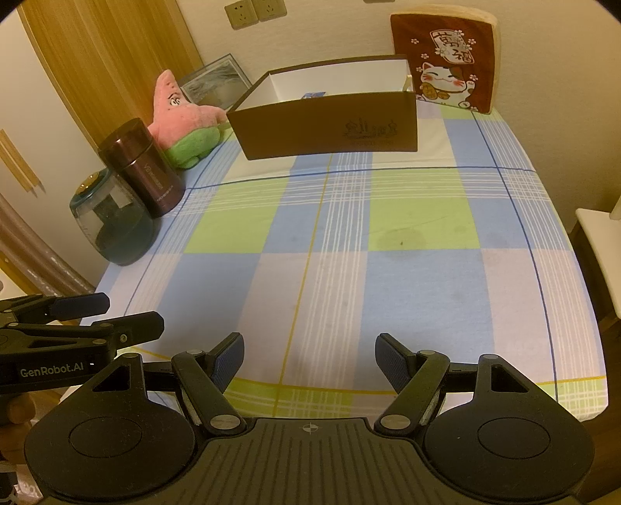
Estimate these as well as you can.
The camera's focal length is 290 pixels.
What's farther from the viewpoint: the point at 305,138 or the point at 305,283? point at 305,138
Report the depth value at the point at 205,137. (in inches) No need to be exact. 23
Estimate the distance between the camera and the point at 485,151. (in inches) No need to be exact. 17
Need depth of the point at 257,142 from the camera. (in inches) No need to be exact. 21
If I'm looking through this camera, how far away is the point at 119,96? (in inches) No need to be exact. 18
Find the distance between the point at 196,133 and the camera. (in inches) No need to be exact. 22
